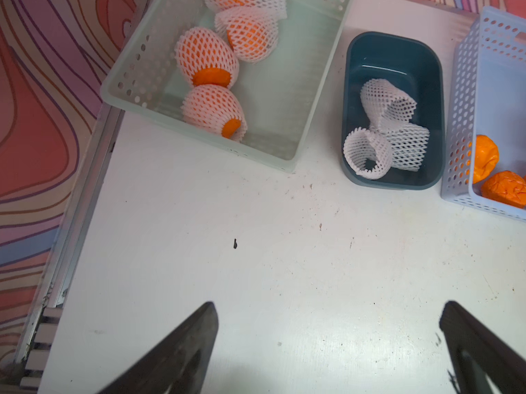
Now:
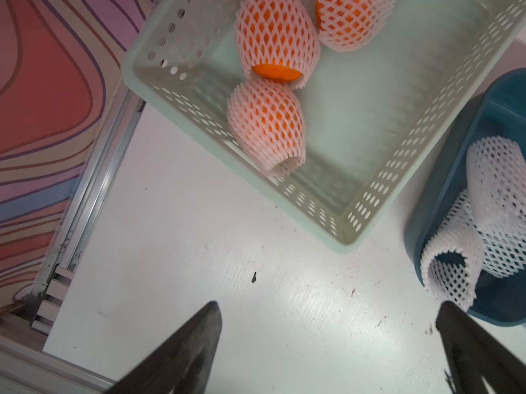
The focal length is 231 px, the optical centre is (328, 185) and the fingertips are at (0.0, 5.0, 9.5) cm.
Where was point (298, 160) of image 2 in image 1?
[242, 126]
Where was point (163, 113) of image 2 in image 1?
[139, 112]
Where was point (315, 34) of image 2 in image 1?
[231, 50]
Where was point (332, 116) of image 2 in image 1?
[261, 105]
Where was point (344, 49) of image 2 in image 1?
[255, 58]
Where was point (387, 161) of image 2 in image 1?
[302, 107]
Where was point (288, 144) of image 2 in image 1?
[229, 110]
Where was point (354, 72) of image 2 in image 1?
[267, 74]
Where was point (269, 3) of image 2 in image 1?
[195, 35]
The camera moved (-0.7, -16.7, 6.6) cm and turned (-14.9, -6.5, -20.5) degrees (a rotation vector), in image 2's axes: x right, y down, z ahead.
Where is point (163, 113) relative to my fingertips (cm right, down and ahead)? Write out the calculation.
Match in image 1: (139, 112)
Lens distortion: small
With the camera's turn undone = (139, 112) rotated by (14.9, 6.5, 20.5) degrees = (203, -17)
Shift in y = -17 − 113 = -130 px
Pixels from centre = -17 − 185 = -202 px
Depth = (focal length × move down − pixels from centre × move ahead) ÷ shift = (231 × (-16.7) − (-202) × 6.6) ÷ (-130) = (-3857.7 − (-1333.2)) ÷ (-130) = -2524.5 ÷ (-130) = 19.4 cm
Right of the camera ≈ -13.8 cm
Down from the camera ≈ -5.6 cm
Offset = (right, down, depth) − fingertips = (-13.8, -5.6, 19.4) − (0.0, 5.0, 9.5) = (-13.8, -10.6, 9.9) cm
If I closed now, would that point be between the fingertips? no
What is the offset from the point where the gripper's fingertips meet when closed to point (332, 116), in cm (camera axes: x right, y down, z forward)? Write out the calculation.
Match in image 1: (261, 105)
Lens distortion: small
With the camera's turn undone = (261, 105) rotated by (14.9, 6.5, 20.5) degrees = (328, 16)
Shift in y = 16 − 116 = -100 px
Pixels from centre = 16 − 185 = -169 px
Depth = (focal length × move down − pixels from centre × move ahead) ÷ shift = (231 × (-16.7) − (-169) × 6.6) ÷ (-100) = (-3857.7 − (-1115.4)) ÷ (-100) = -2742.3 ÷ (-100) = 27.4 cm
Right of the camera ≈ 0.5 cm
Down from the camera ≈ -7.6 cm
Offset = (right, down, depth) − fingertips = (0.5, -7.6, 27.4) − (0.0, 5.0, 9.5) = (0.5, -12.6, 17.9) cm
If I closed now, would that point be between the fingertips? no
